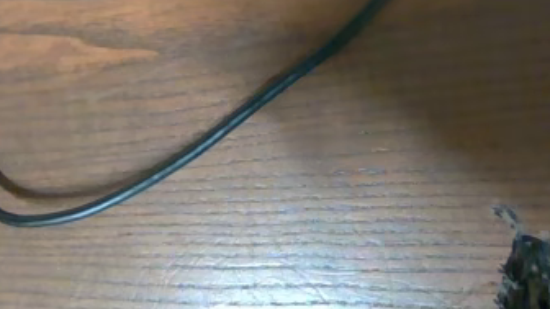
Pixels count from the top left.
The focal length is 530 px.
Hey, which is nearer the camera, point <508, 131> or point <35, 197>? point <508, 131>
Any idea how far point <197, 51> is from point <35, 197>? 0.088 m
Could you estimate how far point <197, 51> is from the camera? 0.188 m
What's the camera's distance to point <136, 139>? 0.194 m
